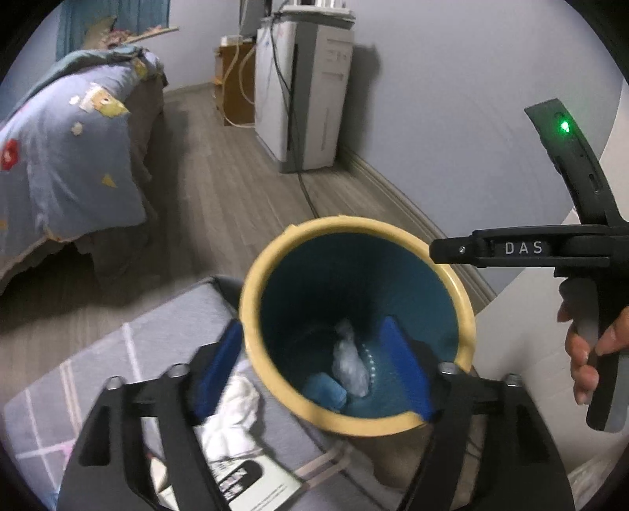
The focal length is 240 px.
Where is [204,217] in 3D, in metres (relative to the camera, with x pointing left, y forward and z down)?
(0.338, 0.677, -0.127)

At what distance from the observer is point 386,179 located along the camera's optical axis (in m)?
0.778

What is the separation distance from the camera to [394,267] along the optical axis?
341 millimetres

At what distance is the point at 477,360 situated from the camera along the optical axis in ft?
1.427

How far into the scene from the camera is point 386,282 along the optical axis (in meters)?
0.368

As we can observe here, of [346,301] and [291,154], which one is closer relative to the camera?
[346,301]

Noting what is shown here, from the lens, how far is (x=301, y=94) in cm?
65.2

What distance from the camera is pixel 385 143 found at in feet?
2.347

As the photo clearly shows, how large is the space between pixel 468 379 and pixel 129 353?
30.2cm

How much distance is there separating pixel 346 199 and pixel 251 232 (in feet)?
1.131

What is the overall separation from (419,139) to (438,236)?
0.943ft

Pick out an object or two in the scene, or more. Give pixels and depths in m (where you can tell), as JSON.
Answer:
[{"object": "grey mat", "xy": [79, 377]}, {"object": "white crumpled tissue", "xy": [236, 413], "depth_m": 0.168}, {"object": "printed card", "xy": [252, 484]}]

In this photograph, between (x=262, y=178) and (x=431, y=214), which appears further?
(x=262, y=178)

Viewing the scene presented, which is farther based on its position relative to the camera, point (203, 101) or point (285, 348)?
point (203, 101)

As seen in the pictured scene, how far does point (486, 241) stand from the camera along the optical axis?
107 mm

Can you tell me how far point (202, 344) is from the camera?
0.222 metres

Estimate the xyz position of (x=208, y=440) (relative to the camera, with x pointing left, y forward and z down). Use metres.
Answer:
(0.089, 0.147, 0.152)

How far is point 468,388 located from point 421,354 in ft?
0.085
